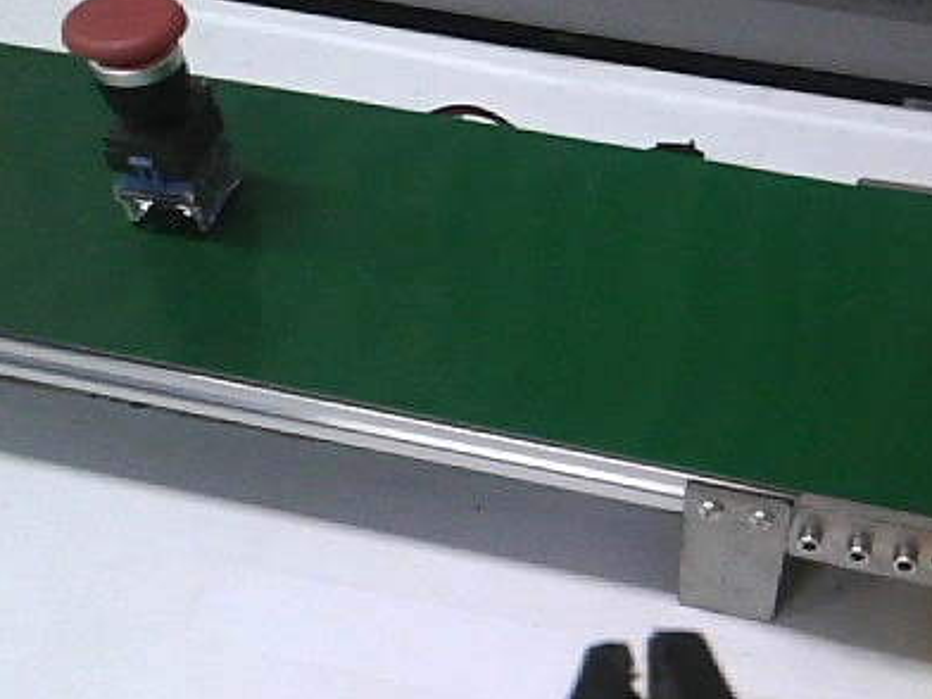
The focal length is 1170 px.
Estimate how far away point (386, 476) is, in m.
0.439
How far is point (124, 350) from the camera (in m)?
0.383
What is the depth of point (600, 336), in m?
0.388
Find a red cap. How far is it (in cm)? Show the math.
Location: (122, 27)
Opposite edges: (63, 28), (184, 28)
Apparent span = 184 - 63 = 121 px
True span ≈ 3.6 cm
Distance from the camera = focal length · true span / apparent span = 1170 · 3.6 / 121 = 34.8 cm
